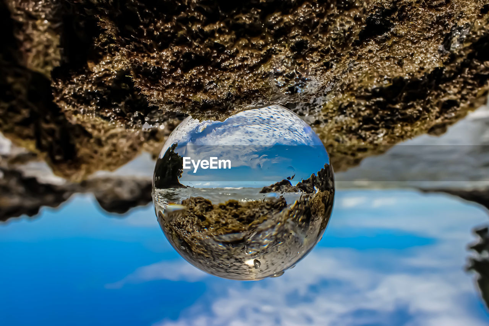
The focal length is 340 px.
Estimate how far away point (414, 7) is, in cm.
15.8
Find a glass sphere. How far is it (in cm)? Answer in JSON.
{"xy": [243, 192], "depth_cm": 14.2}
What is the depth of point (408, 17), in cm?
16.1
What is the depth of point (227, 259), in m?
0.158
